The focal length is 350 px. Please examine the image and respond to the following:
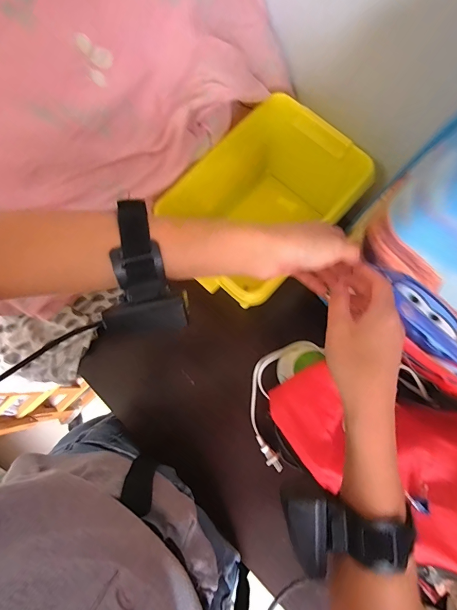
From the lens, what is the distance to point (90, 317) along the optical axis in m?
0.553

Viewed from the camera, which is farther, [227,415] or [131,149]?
[227,415]

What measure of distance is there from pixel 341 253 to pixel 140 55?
0.329m

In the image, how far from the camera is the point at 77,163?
1.311ft

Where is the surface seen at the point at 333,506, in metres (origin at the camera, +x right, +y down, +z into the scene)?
(0.081, 0.155, 0.267)

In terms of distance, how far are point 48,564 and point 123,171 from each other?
15.40 inches

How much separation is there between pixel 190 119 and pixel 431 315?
0.354 m

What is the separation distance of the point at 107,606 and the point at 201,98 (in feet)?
1.545

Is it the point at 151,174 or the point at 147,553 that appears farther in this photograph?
the point at 151,174

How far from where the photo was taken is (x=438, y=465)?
0.420 m

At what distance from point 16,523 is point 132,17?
49.1 cm

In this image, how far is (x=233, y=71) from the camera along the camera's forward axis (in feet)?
1.466

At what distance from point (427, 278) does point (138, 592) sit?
317 millimetres

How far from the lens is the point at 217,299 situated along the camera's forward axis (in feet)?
2.205

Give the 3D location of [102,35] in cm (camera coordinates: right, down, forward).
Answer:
(-13.9, -29.7, 38.1)

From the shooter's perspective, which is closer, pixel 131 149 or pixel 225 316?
pixel 131 149

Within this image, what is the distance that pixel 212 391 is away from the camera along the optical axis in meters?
0.677

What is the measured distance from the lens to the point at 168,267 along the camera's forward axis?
264 mm

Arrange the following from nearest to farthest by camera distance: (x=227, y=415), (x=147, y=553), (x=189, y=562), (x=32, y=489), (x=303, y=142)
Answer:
(x=32, y=489), (x=147, y=553), (x=189, y=562), (x=303, y=142), (x=227, y=415)

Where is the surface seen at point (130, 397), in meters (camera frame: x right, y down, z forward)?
(-0.182, 0.174, 0.646)

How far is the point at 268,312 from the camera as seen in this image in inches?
26.41

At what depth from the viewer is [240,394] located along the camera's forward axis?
67.1 centimetres

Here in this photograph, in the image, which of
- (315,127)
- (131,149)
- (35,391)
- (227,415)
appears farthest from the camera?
(35,391)
